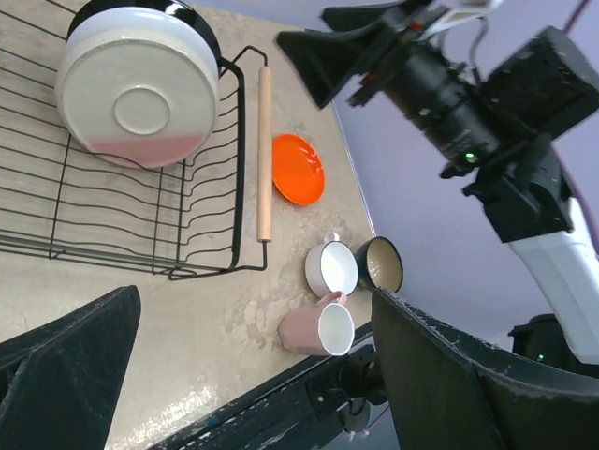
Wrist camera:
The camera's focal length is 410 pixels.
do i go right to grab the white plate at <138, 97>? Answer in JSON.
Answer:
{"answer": false}
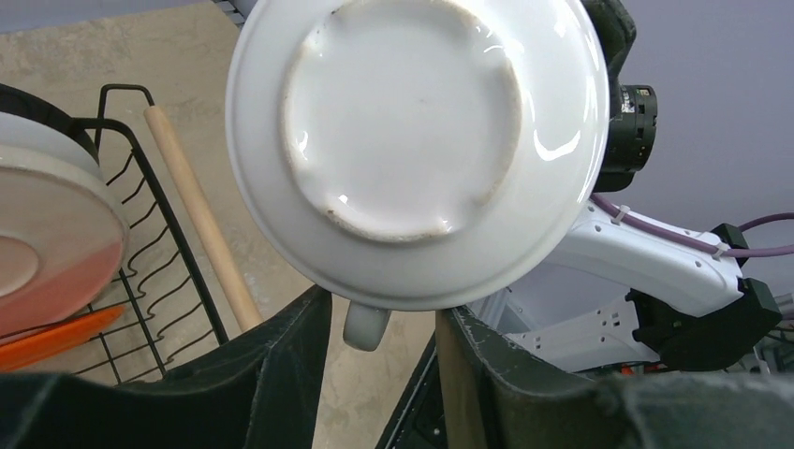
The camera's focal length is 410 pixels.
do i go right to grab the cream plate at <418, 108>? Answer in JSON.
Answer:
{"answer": true}
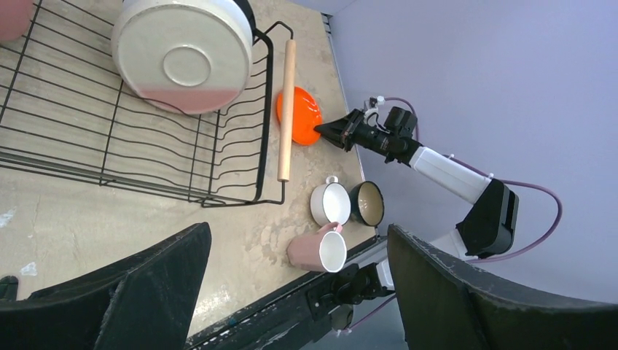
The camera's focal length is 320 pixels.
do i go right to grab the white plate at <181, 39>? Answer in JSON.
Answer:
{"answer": false}
